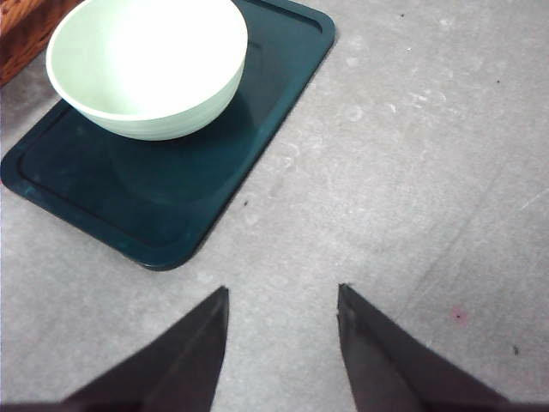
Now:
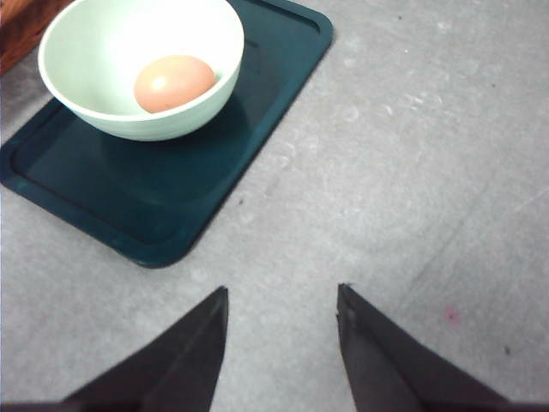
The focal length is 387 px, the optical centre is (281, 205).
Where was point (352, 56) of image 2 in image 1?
[354, 55]
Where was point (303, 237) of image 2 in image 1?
[308, 237]
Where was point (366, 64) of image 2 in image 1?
[369, 63]
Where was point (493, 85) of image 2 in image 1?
[498, 81]
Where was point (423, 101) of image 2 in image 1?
[427, 99]
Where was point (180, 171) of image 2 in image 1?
[185, 173]
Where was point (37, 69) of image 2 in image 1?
[43, 73]
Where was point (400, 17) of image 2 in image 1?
[402, 15]
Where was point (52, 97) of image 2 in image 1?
[58, 100]
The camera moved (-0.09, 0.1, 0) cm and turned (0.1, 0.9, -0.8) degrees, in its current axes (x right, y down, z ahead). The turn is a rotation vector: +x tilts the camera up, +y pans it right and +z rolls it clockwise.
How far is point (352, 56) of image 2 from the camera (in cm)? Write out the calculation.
Same point in image 1: (354, 55)
Lens distortion: small
Without the rotation = (354, 55) rotated by (-0.1, -0.9, 0.8) degrees = (350, 57)
Shift in x = 350 - 352 = -2 px, too small to triangulate
Depth by eye ≈ 34.1 cm
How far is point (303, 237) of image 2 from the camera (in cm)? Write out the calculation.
Same point in image 1: (308, 237)
Lens distortion: small
Without the rotation = (308, 237) rotated by (-0.1, -0.9, 0.8) degrees = (301, 238)
Shift in x = 301 - 303 = -2 px, too small to triangulate
Depth by eye ≈ 26.7 cm
